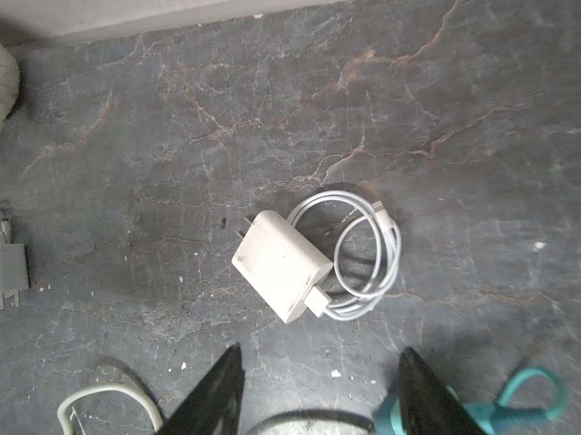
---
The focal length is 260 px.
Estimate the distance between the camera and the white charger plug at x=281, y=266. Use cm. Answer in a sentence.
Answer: The white charger plug at x=281, y=266 is at a depth of 17.2 cm.
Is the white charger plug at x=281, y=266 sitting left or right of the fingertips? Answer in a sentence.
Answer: With respect to the fingers, the white charger plug at x=281, y=266 is located on the left.
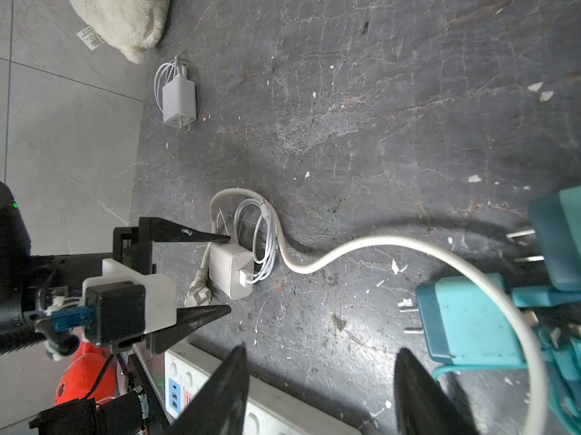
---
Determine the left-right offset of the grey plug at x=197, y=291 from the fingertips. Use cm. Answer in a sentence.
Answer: Lining my fingers up with the grey plug at x=197, y=291 takes a sideways move of 15.4 cm left.
